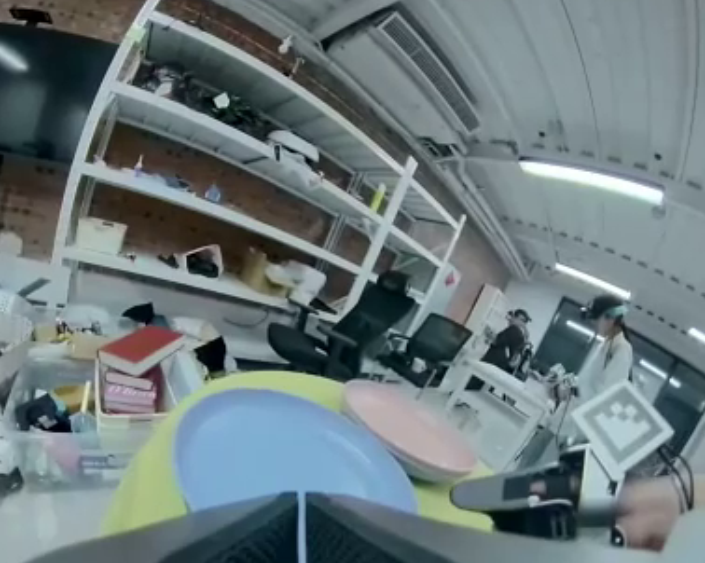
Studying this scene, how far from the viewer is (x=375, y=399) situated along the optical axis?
50.7 centimetres

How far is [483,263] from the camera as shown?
194.26 inches

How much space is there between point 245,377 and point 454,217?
4.05 m

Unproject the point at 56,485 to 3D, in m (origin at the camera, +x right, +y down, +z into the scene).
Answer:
(-0.903, 0.575, 0.416)

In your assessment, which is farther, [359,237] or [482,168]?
[482,168]

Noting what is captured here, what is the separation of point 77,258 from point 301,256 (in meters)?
1.78

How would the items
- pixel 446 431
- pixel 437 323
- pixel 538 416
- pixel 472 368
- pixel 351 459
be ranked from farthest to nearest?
1. pixel 437 323
2. pixel 472 368
3. pixel 538 416
4. pixel 446 431
5. pixel 351 459

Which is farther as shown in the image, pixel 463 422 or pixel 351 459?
pixel 463 422

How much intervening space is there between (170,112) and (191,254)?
0.81 m

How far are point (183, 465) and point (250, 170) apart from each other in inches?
89.35

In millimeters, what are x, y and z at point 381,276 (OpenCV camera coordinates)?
(199, -35, 1991)

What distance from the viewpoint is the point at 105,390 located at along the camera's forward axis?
60.6 centimetres

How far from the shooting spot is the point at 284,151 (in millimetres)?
1631

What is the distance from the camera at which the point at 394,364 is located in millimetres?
2314

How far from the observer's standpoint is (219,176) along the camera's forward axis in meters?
1.99

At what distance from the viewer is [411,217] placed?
334.3cm

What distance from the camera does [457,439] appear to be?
453 millimetres

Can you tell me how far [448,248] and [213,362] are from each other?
2449mm

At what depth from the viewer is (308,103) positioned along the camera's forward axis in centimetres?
165.0

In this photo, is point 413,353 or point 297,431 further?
point 413,353

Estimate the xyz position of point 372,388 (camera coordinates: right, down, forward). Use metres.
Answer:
(0.042, 0.203, 0.517)

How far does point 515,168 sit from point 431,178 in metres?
0.95

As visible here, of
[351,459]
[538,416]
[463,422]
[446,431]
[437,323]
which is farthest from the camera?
[437,323]
